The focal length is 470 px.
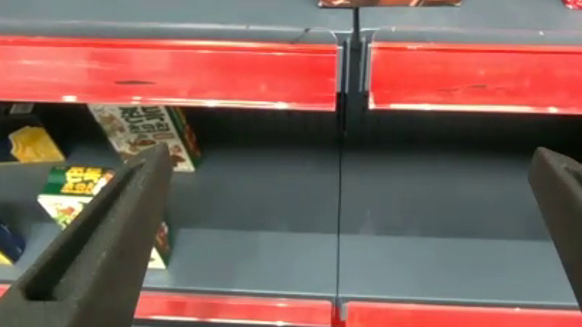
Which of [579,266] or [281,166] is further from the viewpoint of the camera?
[281,166]

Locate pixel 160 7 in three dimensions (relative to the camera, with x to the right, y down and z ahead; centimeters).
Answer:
(-8.2, -9.8, 30.2)

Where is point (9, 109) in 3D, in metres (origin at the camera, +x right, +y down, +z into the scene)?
(-0.407, -0.078, 0.700)

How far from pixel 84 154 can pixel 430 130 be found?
0.551 meters

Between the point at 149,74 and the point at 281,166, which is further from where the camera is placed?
the point at 281,166

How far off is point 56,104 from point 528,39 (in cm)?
67.5

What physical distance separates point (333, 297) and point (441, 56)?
41.7 cm

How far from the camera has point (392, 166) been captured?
738 millimetres

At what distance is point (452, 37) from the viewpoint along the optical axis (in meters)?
0.280

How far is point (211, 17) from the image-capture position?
295 millimetres

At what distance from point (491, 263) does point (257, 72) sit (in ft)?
1.627

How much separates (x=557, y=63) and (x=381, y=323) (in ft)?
1.465

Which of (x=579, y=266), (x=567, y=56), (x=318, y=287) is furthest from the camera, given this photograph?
(x=318, y=287)

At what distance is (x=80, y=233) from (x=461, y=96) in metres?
0.255

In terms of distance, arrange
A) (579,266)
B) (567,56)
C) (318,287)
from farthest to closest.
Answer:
(318,287) > (567,56) > (579,266)

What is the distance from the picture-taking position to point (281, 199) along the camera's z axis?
2.324ft

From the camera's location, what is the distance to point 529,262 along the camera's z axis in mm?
631

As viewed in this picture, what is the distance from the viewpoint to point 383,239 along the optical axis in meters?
0.665

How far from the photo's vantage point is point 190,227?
0.688m

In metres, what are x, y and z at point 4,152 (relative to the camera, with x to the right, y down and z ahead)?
(-0.439, -0.017, 0.743)

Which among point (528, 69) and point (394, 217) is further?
point (394, 217)

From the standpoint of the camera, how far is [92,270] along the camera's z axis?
8.6 cm

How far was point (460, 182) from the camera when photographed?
0.715 m
